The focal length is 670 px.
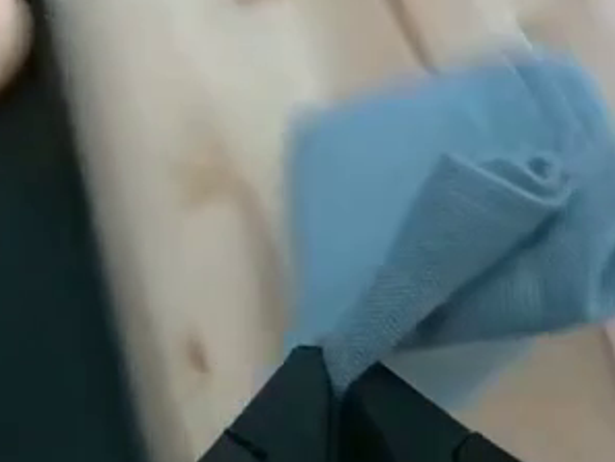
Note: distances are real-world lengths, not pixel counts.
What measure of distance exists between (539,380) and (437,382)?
0.115 ft

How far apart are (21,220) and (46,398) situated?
0.321ft

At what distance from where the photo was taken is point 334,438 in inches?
3.66

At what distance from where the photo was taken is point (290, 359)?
0.328 ft

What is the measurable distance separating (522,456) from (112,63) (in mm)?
282

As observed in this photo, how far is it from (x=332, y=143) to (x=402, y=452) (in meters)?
0.222

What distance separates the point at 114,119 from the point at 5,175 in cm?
7.0

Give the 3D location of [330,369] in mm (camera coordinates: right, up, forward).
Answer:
(3, -20, 96)

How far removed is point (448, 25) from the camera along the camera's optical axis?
0.300 metres

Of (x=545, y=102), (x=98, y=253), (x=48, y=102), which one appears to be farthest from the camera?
(x=48, y=102)

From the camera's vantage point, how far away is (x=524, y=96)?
0.258 metres

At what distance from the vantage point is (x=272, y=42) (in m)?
0.332

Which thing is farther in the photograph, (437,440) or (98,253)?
(98,253)

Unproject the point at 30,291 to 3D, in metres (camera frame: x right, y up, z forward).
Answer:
(-0.136, -0.029, 0.323)

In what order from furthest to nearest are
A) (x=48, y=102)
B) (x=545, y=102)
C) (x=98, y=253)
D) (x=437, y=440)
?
(x=48, y=102), (x=98, y=253), (x=545, y=102), (x=437, y=440)

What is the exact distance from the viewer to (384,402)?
0.274 feet

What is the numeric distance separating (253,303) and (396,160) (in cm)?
8.3

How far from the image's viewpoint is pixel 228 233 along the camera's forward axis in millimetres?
300

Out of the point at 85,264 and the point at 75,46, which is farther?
the point at 75,46

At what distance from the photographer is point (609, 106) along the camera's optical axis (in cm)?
26.1

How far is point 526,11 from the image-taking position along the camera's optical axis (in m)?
0.289

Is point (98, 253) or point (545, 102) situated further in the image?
point (98, 253)

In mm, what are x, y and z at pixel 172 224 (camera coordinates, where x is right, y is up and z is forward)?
(-63, 3, 312)
